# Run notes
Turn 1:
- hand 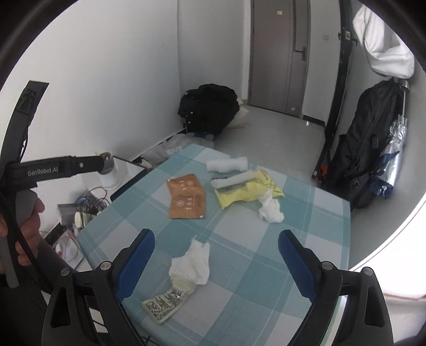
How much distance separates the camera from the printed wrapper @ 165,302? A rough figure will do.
16 centimeters
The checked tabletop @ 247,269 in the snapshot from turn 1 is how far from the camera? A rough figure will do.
21 centimeters
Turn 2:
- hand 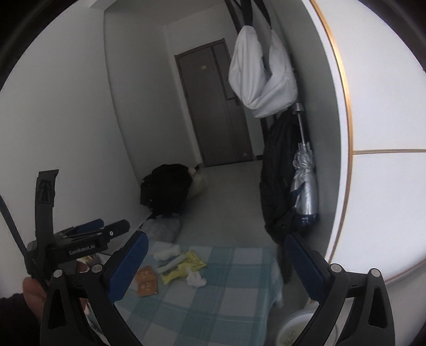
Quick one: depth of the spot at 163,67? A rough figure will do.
185 centimeters
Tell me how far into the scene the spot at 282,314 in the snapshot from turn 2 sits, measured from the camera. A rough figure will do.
50 centimeters
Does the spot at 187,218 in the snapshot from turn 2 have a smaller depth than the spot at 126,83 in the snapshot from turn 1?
no
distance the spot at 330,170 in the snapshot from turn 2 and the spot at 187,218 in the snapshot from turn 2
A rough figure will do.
129 centimeters
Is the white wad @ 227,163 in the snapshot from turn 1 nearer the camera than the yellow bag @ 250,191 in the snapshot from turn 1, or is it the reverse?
the yellow bag
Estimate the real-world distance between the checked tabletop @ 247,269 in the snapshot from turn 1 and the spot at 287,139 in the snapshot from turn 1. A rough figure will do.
149 centimeters
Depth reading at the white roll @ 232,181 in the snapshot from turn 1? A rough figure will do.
31 centimeters
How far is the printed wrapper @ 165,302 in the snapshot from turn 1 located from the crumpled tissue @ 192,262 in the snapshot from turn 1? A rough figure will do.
7 centimeters
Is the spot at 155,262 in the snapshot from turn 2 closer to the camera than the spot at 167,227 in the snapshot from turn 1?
no
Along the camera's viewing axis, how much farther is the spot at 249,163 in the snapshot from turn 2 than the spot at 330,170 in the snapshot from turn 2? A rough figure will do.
208 centimeters
